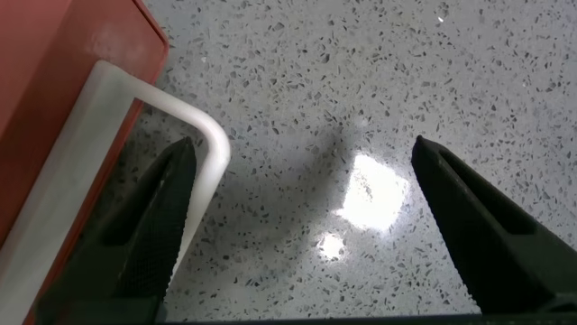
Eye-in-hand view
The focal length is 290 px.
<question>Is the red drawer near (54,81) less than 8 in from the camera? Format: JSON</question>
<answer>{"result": true}</answer>
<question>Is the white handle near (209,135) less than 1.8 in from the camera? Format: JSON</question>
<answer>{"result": false}</answer>
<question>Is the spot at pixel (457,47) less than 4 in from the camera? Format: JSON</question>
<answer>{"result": false}</answer>
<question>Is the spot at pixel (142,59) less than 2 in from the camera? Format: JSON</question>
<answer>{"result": false}</answer>
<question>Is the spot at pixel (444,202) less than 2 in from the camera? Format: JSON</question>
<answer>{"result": false}</answer>
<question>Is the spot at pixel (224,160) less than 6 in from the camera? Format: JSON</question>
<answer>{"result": true}</answer>
